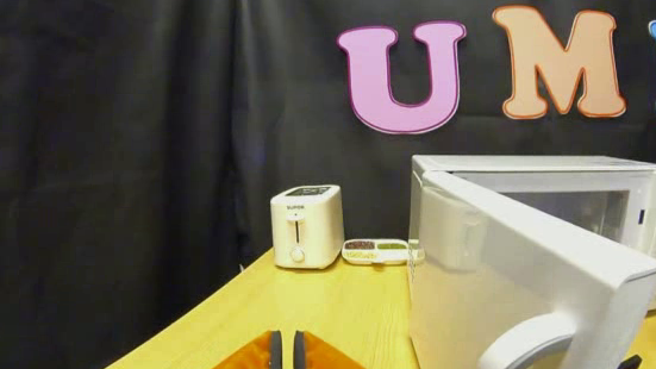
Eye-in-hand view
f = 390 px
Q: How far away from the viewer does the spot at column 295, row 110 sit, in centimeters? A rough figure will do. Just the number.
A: 95
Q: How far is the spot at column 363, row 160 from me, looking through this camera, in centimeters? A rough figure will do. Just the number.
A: 92
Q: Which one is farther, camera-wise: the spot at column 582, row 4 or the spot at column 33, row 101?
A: spot at column 582, row 4
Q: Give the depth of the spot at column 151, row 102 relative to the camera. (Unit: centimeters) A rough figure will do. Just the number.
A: 67
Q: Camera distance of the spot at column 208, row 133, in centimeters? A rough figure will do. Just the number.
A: 86
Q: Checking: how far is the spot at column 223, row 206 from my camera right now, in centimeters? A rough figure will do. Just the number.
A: 92
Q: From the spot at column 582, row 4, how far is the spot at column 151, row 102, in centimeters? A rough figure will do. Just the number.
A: 105
